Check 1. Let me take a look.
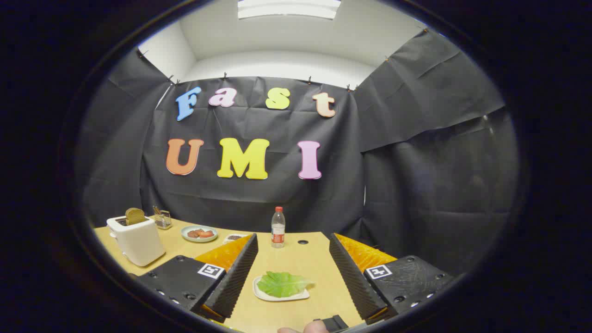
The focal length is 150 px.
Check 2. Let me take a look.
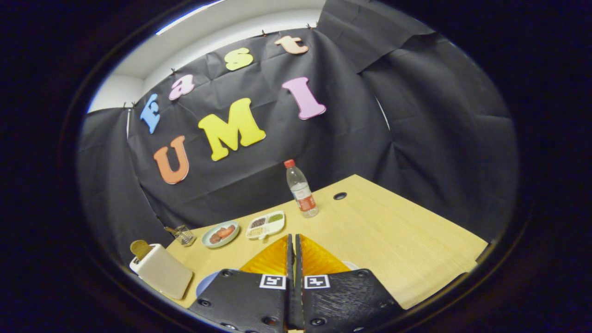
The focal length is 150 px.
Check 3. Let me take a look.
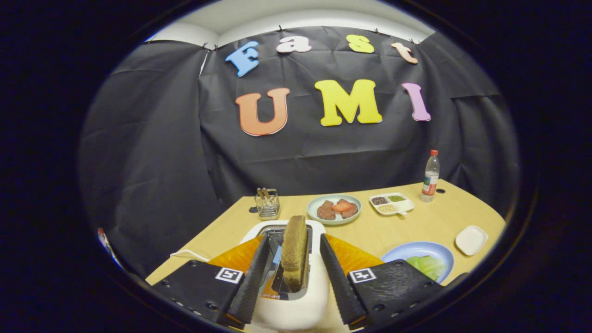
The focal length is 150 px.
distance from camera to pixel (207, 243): 36.5 cm
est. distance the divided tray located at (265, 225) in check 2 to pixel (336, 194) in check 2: 32.0 cm
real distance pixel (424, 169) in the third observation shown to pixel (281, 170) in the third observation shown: 93.4 cm
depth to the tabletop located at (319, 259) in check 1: 48.4 cm
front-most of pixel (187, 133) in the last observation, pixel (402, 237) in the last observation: Pixel (402, 237) in the last observation
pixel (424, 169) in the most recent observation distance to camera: 73.4 cm
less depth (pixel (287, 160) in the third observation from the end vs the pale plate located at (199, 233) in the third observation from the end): The pale plate located at (199, 233) in the third observation from the end
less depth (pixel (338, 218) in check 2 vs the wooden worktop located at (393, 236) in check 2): The wooden worktop located at (393, 236) in check 2
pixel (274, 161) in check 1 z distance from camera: 102.4 cm
